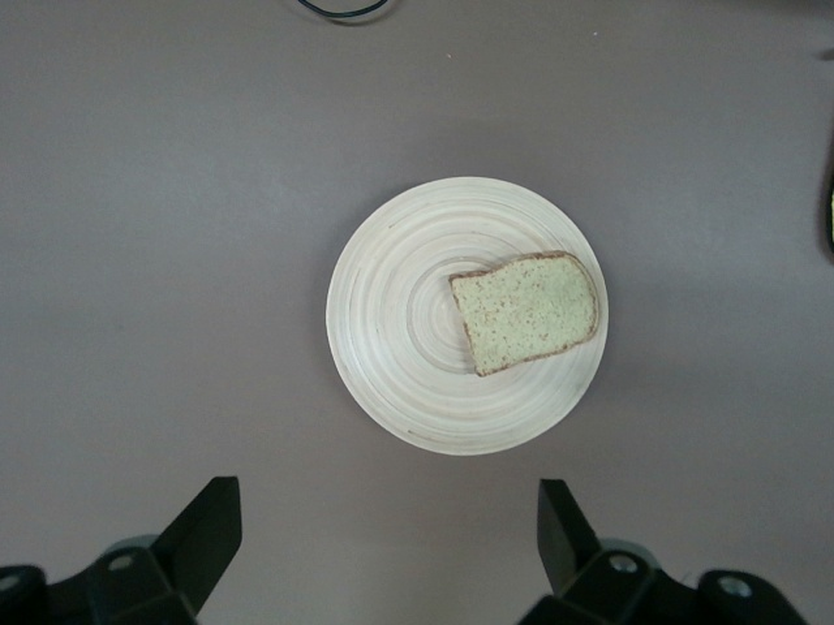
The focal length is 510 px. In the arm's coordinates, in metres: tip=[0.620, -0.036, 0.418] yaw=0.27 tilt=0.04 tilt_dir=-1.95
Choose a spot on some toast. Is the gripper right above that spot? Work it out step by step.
Toast: at (529, 309)
Where the gripper would land: (421, 329)
Error right in the image ≈ 0.117 m
Error up in the image ≈ 0.025 m
Image right, in the arm's axes = (cos(yaw), sin(yaw)) = (cos(0.27), sin(0.27)) = (0.964, 0.267)
Image up, in the arm's axes = (-sin(yaw), cos(yaw)) = (-0.267, 0.964)
Move = error right × image right + error up × image up = 0.117 × (0.964, 0.267) + 0.025 × (-0.267, 0.964) = (0.106, 0.055) m
Goal = tip + move = (0.620, -0.036) + (0.106, 0.055) = (0.726, 0.019) m
Length of the move = √(0.106² + 0.055²) = 0.119 m
Lined up (within 0.02 m)? 0.119 ≥ 0.02, so no
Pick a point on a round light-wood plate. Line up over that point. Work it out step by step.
Round light-wood plate: at (390, 313)
Where the gripper would land: (421, 329)
Error right in the image ≈ -0.034 m
Error up in the image ≈ 0.020 m
Image right, in the arm's axes = (cos(yaw), sin(yaw)) = (cos(0.27), sin(0.27)) = (0.964, 0.267)
Image up, in the arm's axes = (-sin(yaw), cos(yaw)) = (-0.267, 0.964)
Move = error right × image right + error up × image up = -0.034 × (0.964, 0.267) + 0.020 × (-0.267, 0.964) = (-0.038, 0.010) m
Goal = tip + move = (0.620, -0.036) + (-0.038, 0.010) = (0.582, -0.026) m
Length of the move = √((-0.038)² + 0.010²) = 0.039 m
Already lined up (within 0.02 m)? 0.039 ≥ 0.02, so no
